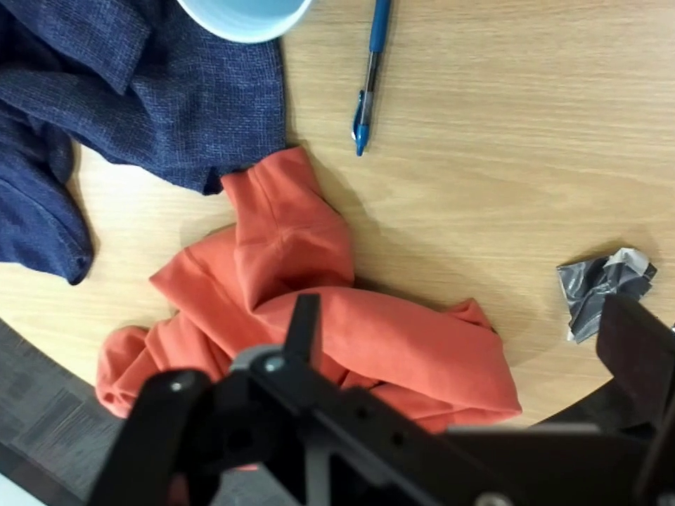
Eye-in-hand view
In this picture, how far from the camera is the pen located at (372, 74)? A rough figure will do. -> About 0.41 meters
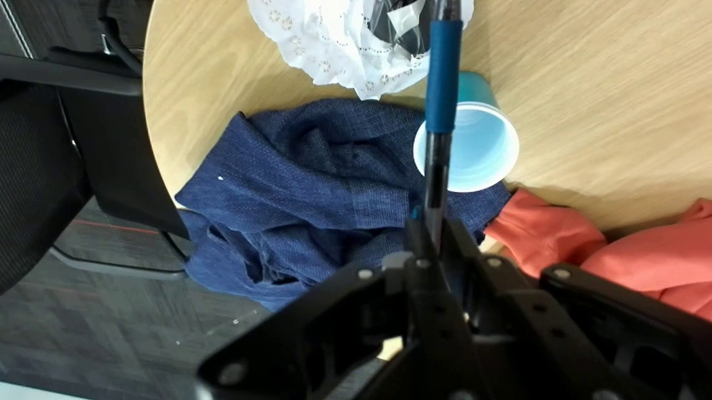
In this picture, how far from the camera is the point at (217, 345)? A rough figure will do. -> About 2.69 meters
